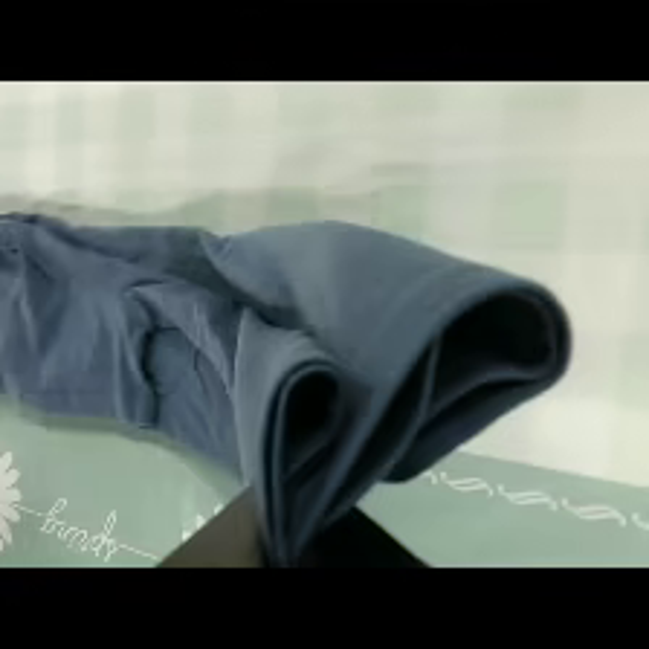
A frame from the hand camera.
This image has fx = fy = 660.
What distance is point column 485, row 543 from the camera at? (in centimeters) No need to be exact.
40 cm
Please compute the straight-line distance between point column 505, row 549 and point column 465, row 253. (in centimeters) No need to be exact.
18 cm
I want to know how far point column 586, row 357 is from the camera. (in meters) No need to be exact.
0.37 m
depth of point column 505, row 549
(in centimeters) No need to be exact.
39 cm
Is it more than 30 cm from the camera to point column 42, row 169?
yep
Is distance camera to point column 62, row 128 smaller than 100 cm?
yep
